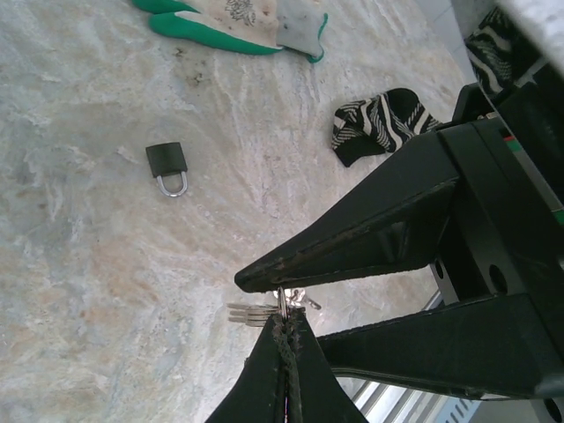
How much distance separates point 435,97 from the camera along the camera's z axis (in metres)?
0.497

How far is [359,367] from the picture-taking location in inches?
3.49

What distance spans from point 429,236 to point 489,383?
5.6 centimetres

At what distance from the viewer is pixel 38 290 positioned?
266mm

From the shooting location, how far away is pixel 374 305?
1.251ft

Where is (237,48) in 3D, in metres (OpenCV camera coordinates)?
(-0.048, -0.180, 0.377)

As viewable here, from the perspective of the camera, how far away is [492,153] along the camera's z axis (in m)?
0.091

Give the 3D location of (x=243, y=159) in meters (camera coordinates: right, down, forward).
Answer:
(-0.039, -0.056, 0.358)

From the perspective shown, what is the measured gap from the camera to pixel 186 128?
0.341m

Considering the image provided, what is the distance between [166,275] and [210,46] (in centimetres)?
24.3

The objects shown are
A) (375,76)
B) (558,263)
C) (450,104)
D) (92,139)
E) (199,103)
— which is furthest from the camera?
(450,104)

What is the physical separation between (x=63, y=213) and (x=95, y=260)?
0.154 feet

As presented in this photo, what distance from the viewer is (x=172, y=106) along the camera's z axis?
34.0 cm

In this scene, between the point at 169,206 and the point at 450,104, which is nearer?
the point at 169,206

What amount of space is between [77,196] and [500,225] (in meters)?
0.307

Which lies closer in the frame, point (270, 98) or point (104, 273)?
point (104, 273)

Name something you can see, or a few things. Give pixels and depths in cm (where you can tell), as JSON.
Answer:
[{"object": "green-and-white glove", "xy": [238, 18], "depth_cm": 37.1}, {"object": "zebra-striped sock", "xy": [383, 119], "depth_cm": 42.3}, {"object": "key", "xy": [249, 311]}, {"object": "dark padlock", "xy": [167, 167], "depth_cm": 31.4}]

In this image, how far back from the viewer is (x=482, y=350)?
0.244ft
